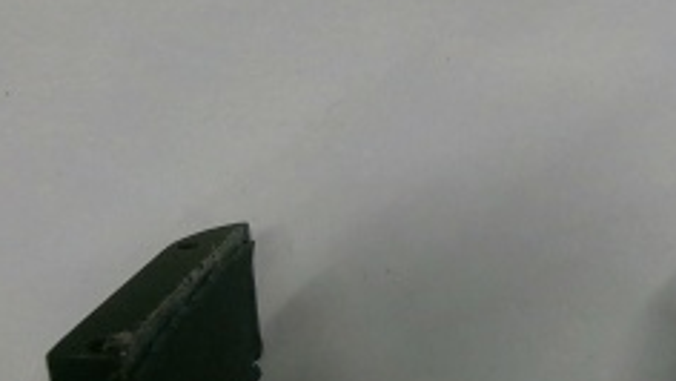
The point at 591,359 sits 4 inches from the camera.
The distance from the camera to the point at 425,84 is 5 inches.
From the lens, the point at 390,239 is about 5 inches away.
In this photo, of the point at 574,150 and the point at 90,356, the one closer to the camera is the point at 90,356.
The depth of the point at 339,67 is 6 inches.
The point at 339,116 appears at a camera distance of 5 inches.
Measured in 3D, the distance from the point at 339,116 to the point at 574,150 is 2 inches.
